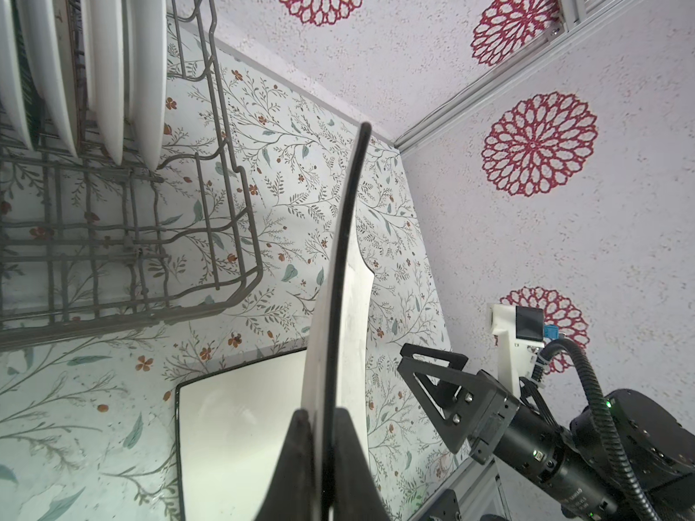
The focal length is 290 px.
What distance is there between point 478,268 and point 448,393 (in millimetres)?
513

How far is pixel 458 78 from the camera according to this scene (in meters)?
0.715

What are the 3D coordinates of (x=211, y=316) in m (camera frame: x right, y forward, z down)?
(-0.155, 0.320, 0.060)

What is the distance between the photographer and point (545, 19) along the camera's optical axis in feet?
2.033

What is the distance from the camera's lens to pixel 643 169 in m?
0.569

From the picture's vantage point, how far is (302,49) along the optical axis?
1.802 ft

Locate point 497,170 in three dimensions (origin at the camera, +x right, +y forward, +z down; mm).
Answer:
(352, 727, -201)

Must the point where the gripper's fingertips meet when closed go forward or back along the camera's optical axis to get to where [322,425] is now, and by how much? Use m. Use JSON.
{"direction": "back", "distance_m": 0.017}

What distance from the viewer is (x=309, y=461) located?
6.7 centimetres

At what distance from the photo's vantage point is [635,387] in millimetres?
568

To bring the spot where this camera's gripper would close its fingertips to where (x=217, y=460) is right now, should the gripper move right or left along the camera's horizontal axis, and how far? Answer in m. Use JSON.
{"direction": "left", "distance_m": 0.115}

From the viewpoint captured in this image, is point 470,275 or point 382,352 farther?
point 470,275

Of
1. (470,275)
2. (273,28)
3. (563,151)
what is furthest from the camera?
(470,275)

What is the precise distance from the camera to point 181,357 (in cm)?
28.6

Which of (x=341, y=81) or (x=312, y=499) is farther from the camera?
(x=341, y=81)

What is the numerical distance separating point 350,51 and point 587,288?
63.9cm

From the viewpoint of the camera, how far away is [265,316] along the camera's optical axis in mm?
371

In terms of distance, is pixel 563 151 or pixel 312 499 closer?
pixel 312 499

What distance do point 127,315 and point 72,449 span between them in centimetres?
10.3

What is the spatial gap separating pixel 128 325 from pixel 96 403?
6.3 cm

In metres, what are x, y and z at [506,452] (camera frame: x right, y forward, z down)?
(0.149, 0.292, 0.170)

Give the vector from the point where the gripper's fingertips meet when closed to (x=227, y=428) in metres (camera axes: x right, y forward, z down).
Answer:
(-0.112, 0.191, 0.108)

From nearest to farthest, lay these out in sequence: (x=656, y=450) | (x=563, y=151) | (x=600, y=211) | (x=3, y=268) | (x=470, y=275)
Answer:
(x=3, y=268)
(x=656, y=450)
(x=600, y=211)
(x=563, y=151)
(x=470, y=275)

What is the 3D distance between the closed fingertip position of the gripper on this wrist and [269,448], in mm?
276

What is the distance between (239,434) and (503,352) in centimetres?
28.2

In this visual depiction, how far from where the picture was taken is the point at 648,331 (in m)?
0.559

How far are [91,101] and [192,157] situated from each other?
180mm
